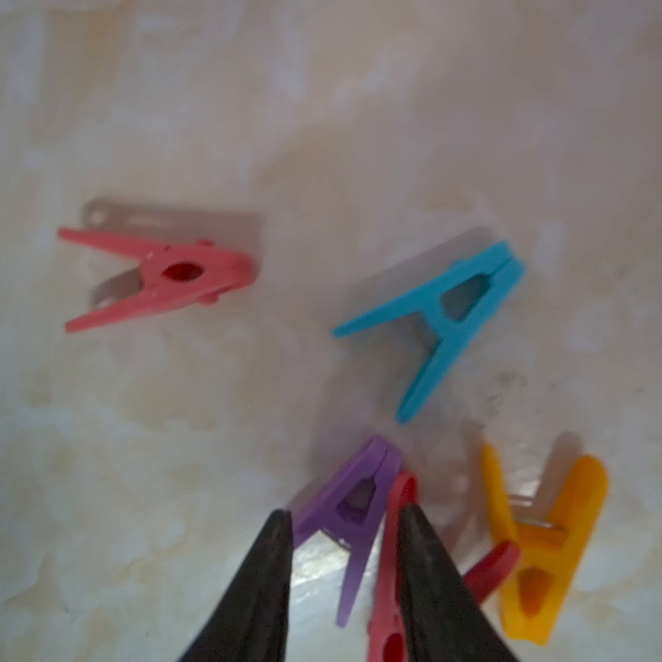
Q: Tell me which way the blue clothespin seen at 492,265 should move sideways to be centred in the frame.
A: left
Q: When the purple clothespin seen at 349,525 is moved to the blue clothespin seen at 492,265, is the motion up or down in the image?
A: up
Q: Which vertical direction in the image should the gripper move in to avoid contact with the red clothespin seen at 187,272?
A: down
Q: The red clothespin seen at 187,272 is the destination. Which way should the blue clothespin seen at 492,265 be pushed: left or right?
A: left
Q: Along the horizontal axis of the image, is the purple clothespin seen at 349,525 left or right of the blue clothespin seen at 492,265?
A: left
